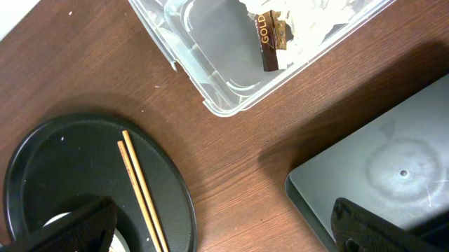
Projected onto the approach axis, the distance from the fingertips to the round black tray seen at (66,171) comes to 25.0 centimeters.
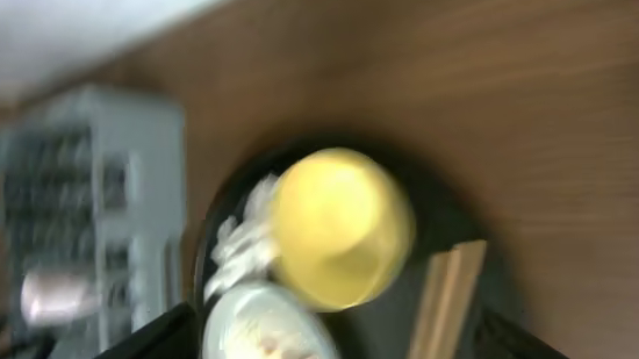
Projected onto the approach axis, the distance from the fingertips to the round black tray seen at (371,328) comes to 17.6 centimeters.
